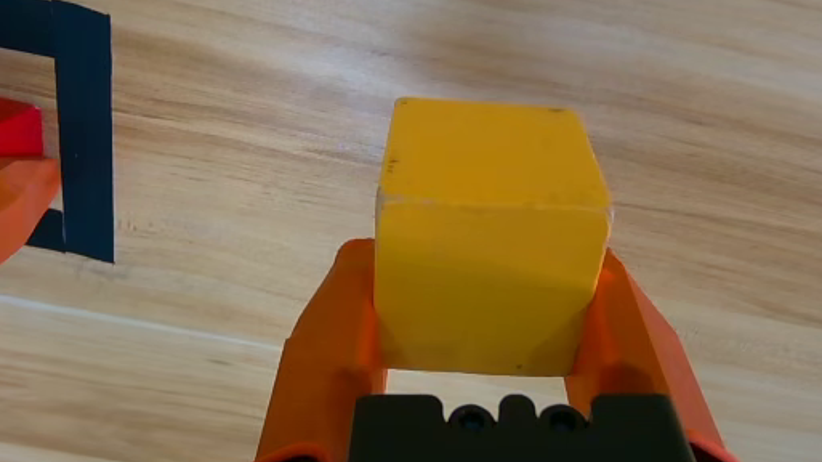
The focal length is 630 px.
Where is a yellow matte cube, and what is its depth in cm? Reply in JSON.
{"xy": [494, 198], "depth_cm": 11.0}
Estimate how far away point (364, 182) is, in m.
0.242
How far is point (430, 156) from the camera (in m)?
0.120
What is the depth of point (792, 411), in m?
0.293
